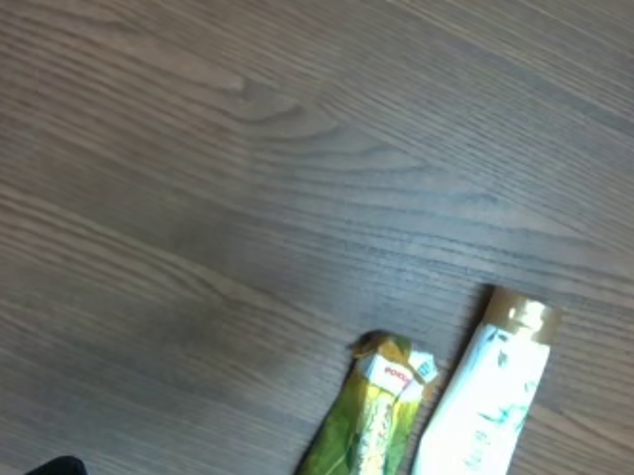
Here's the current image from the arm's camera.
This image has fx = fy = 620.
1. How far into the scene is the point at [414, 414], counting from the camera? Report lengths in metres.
roughly 0.392 metres
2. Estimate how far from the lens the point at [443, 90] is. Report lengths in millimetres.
roughly 426 millimetres
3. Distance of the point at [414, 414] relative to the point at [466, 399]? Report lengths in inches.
roughly 1.4 inches
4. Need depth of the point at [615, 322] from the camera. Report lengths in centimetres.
roughly 42.6 centimetres
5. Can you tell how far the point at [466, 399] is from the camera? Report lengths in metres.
roughly 0.390 metres
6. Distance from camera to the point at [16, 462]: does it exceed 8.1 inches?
yes
